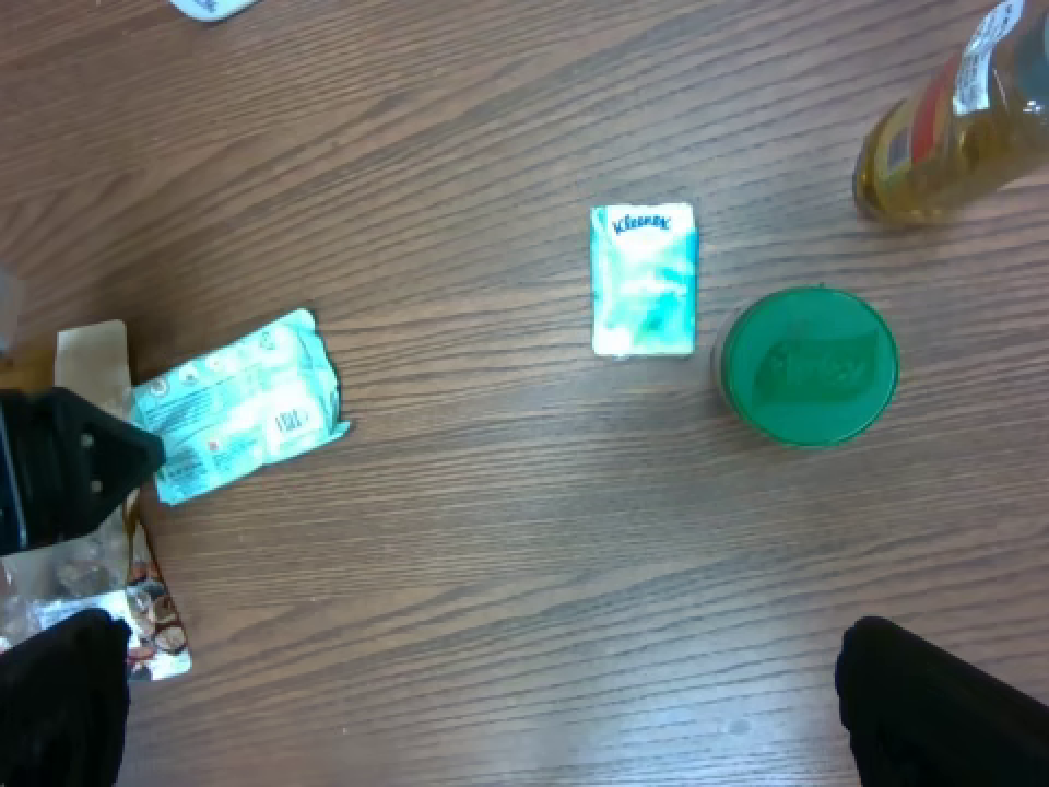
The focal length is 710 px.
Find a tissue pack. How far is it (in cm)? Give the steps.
Location: (643, 278)
Opposite edges: (644, 206), (644, 357)
Span in the image = 357 − 206 = 151 px
True span ≈ 7.4 cm
Depth = focal length × true span / span in the image = 710 × 7.4 / 151 = 34.8 cm
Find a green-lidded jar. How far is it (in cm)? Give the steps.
Location: (807, 366)
Opposite edges: (715, 367), (897, 367)
Span in the image = 897 − 715 = 182 px
True span ≈ 6.9 cm
Depth = focal length × true span / span in the image = 710 × 6.9 / 182 = 26.9 cm
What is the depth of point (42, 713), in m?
0.077
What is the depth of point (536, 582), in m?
0.400
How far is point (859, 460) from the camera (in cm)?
35.9
